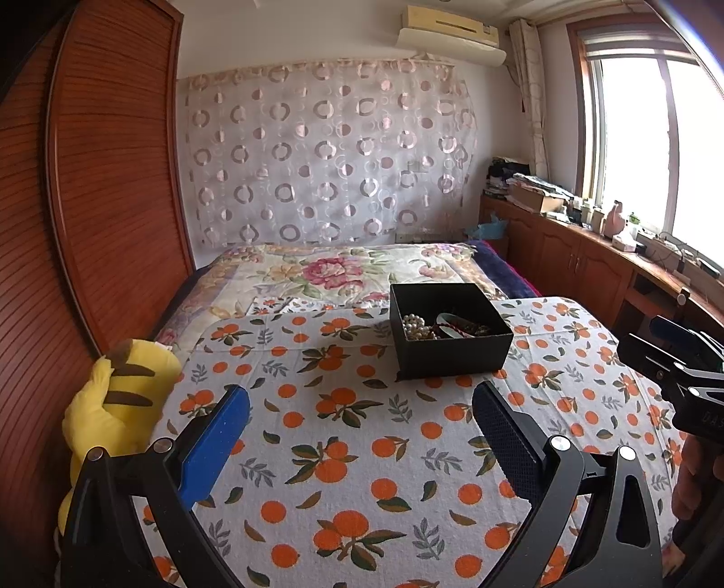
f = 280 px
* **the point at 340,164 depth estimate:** 1.90 meters
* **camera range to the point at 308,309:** 0.96 meters
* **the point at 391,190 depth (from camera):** 2.05 meters
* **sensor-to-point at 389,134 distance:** 1.81 meters
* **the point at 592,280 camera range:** 1.12 meters
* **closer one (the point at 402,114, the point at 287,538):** the point at 287,538
